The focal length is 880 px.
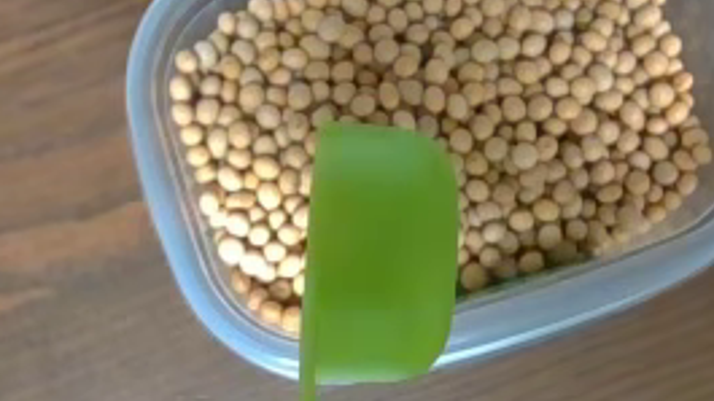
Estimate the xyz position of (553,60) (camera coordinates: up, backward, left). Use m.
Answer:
(0.038, -0.247, -0.053)

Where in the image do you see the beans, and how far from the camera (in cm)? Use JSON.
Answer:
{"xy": [567, 63], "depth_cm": 24.8}

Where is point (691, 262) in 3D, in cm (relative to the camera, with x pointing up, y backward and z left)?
(-1.5, -21.8, -8.1)

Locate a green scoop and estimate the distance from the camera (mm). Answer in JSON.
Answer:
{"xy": [381, 251], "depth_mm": 130}

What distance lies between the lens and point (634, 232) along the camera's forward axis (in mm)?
245

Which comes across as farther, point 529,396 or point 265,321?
point 529,396

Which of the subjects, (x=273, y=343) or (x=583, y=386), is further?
(x=583, y=386)

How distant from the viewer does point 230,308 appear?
215 millimetres

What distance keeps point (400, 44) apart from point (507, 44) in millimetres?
29

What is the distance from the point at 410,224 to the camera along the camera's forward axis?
132 mm

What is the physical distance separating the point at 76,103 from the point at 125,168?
1.11 inches

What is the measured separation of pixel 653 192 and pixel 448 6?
7.6 centimetres

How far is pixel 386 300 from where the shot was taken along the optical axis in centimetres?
12.9

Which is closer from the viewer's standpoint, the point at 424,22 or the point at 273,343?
the point at 273,343

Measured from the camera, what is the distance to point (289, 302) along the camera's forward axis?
232 mm

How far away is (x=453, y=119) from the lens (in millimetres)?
241

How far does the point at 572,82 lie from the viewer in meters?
0.25

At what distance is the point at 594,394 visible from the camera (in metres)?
0.28
